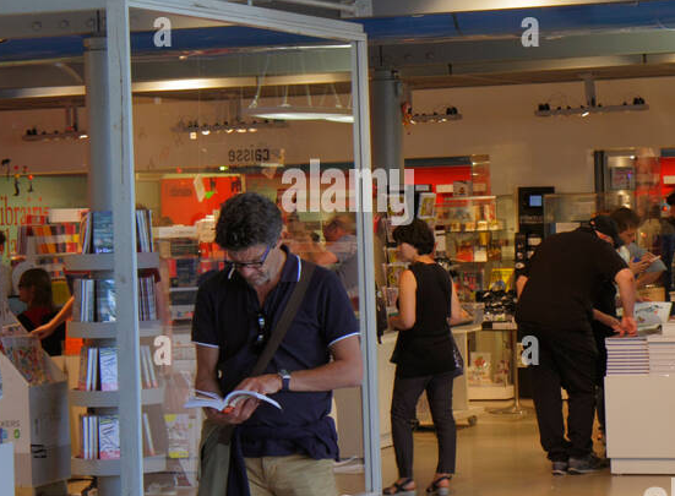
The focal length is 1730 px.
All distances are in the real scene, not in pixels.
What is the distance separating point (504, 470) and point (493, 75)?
6.36 meters

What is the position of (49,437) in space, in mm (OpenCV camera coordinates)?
(-1787, 1179, 10760)

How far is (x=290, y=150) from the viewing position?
894cm

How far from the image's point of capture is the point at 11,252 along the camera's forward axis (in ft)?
55.9

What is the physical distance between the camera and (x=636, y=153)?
1865cm

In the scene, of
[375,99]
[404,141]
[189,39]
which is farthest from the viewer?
[404,141]

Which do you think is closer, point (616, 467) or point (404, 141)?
point (616, 467)

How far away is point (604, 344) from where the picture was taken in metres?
11.1

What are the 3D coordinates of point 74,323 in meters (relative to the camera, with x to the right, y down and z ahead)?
(-1.39, 0.40, 9.13)

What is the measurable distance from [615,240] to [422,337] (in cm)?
196

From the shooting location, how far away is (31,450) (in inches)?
418

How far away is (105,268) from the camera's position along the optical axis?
9195 mm

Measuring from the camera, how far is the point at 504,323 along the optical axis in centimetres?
1507

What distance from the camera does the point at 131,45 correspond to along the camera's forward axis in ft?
25.0

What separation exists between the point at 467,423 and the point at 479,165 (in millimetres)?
5862

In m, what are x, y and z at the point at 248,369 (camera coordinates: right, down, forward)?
(-0.26, 0.35, 4.99)

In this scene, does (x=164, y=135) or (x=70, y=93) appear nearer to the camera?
(x=164, y=135)

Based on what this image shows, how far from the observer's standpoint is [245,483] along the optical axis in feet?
15.9

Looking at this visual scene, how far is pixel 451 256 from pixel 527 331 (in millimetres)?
6742

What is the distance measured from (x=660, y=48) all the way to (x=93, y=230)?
6.02 m

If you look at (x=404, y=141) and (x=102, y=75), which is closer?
(x=102, y=75)

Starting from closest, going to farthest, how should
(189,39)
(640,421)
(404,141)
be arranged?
1. (189,39)
2. (640,421)
3. (404,141)

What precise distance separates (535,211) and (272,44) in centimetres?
985
